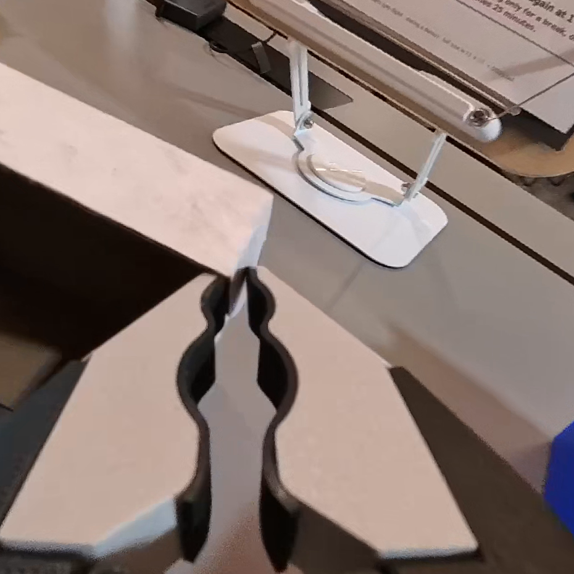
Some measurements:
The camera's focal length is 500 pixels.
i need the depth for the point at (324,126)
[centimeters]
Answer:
Approximately 61.7 centimeters
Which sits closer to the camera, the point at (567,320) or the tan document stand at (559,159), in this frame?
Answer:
The tan document stand at (559,159)
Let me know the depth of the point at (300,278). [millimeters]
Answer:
Approximately 385 millimeters
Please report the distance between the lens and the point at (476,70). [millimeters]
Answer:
Approximately 349 millimeters
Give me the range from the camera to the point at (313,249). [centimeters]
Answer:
Approximately 41.9 centimeters
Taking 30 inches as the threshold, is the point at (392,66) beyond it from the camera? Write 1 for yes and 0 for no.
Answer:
0
